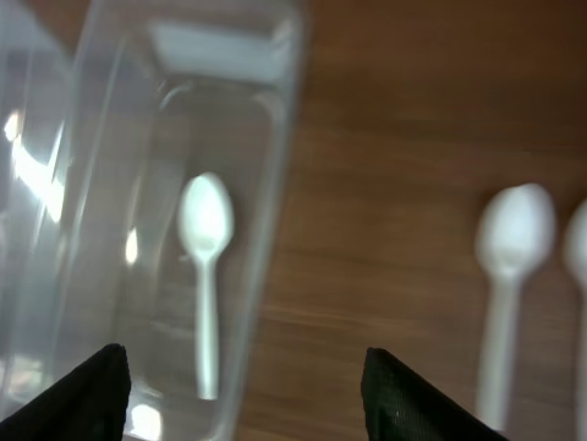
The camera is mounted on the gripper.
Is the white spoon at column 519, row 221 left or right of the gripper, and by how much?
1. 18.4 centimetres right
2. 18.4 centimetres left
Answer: 1
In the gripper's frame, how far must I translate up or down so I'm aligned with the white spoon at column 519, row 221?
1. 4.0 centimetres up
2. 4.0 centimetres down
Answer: 2
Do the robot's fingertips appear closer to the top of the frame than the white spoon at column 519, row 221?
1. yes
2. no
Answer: 2
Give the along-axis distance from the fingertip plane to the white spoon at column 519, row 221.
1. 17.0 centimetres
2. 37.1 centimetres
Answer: 1
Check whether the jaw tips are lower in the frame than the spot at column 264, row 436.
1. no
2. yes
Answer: 1
